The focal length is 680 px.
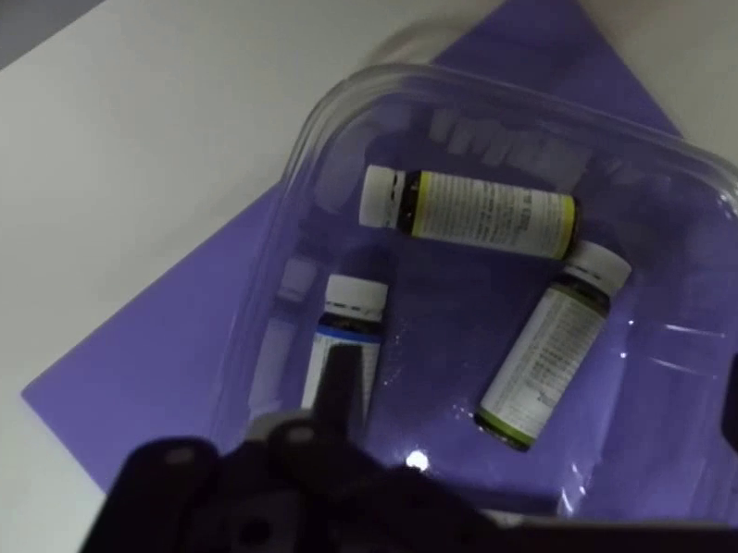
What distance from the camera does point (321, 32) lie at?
0.268 meters

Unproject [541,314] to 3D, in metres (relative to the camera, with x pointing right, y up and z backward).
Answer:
(0.063, -0.014, -0.244)

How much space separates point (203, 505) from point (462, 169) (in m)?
0.189

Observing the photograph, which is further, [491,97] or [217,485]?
[491,97]

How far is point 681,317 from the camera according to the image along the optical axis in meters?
0.260

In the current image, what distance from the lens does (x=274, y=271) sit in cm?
26.5

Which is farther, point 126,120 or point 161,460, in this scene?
point 126,120

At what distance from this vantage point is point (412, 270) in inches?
10.33

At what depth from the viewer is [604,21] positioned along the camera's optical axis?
26.6 centimetres

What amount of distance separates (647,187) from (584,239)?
33 mm

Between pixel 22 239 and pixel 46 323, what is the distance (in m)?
0.033

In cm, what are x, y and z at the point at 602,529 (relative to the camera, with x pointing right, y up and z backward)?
(3.3, -3.6, -9.3)

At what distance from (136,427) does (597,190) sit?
200mm

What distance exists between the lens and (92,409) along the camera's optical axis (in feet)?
0.873

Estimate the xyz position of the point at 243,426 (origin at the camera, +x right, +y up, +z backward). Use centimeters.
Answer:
(-4.8, -5.8, -26.4)

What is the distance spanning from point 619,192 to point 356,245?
0.105m

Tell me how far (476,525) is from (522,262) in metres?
0.187

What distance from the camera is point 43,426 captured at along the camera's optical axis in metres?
0.267

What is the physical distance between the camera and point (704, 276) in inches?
10.23

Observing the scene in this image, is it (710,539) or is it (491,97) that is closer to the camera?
(710,539)

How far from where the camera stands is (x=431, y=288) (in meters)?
0.262
